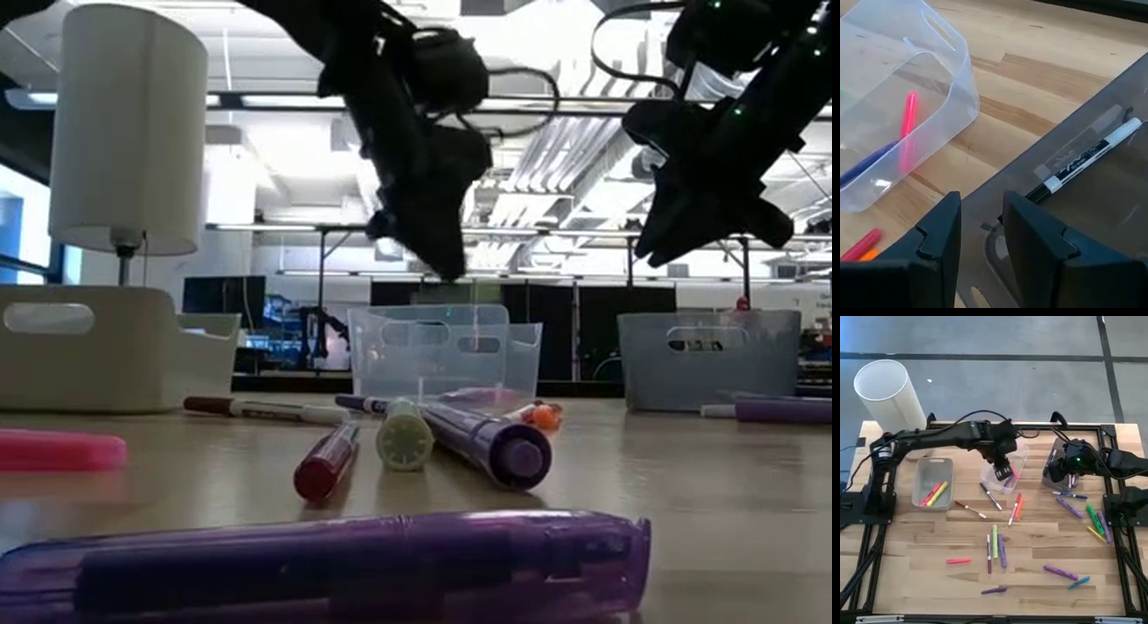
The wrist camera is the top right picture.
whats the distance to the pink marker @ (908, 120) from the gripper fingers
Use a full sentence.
The gap between the jaw tips and the pink marker @ (908, 120) is about 0.197m.
